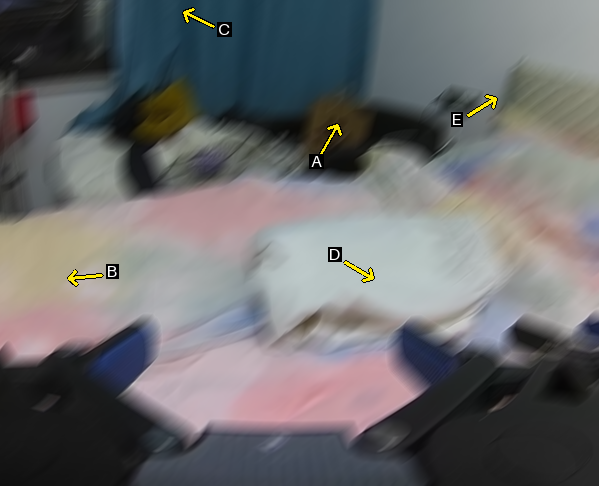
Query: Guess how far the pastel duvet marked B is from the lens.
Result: ~0.53 metres.
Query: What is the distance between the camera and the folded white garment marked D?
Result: ~0.53 metres.
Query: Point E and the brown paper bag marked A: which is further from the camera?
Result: The brown paper bag marked A.
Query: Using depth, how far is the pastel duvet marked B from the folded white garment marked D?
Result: ~0.47 metres.
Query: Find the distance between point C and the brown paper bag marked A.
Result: ~0.95 metres.
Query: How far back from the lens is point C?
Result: ~1.53 metres.
